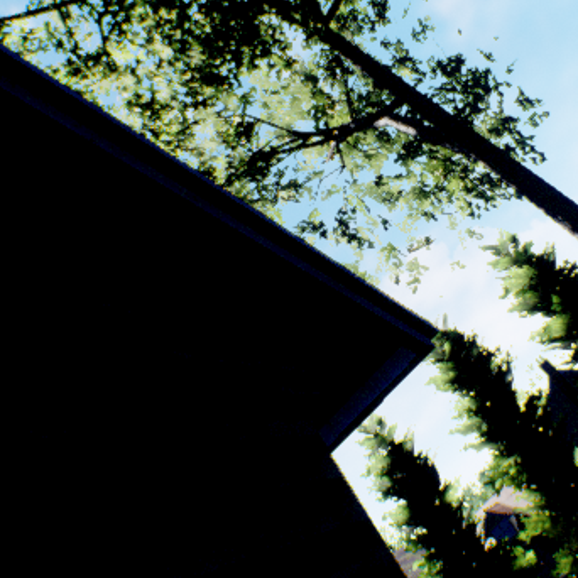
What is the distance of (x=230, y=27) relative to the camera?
546 inches

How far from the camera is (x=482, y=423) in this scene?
22.5 meters

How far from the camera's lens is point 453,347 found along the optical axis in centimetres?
2345

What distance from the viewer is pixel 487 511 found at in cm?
4767

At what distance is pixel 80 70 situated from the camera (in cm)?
1463

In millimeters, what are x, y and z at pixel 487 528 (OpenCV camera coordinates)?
(17360, 20100, 47636)

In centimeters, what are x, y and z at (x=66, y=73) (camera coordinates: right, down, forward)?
(-622, -628, 1604)

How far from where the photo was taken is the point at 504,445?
2205 cm

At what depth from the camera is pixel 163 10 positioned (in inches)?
523

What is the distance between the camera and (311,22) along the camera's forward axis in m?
11.1

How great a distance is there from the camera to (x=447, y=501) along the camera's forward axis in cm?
2357

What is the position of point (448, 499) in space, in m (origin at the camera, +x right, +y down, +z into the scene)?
(6.94, 8.71, 23.62)
